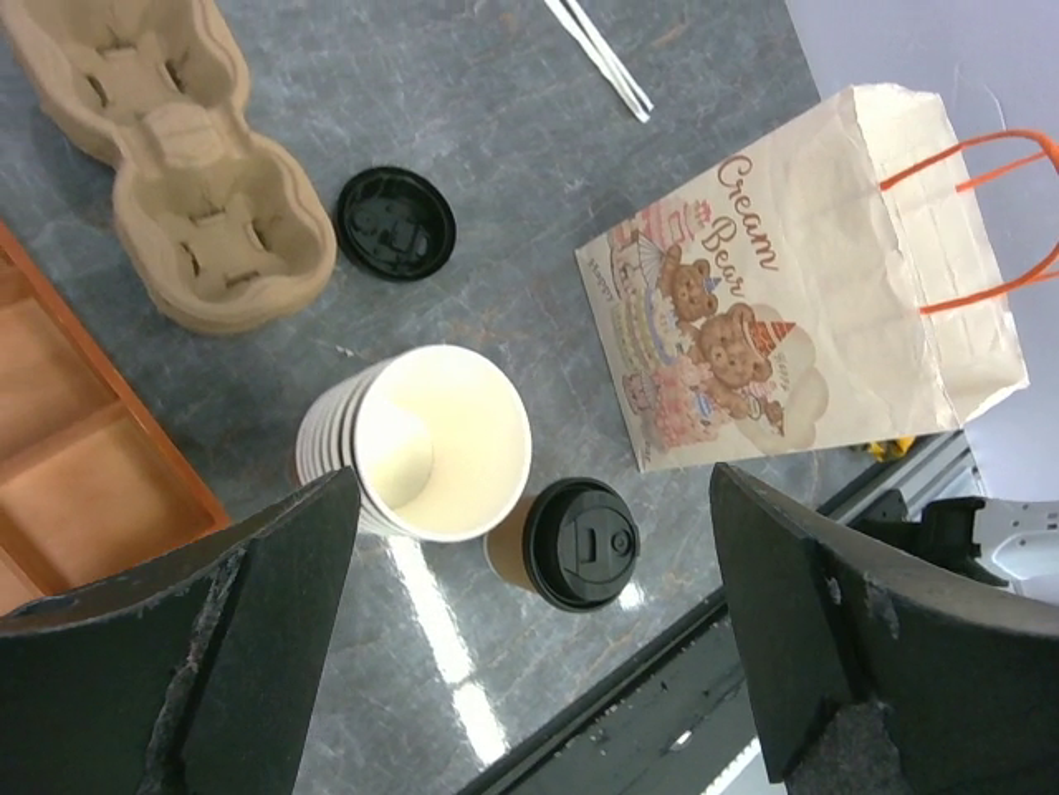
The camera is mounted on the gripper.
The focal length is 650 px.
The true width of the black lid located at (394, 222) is 3.5 in.
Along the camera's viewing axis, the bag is 16.2 in out.
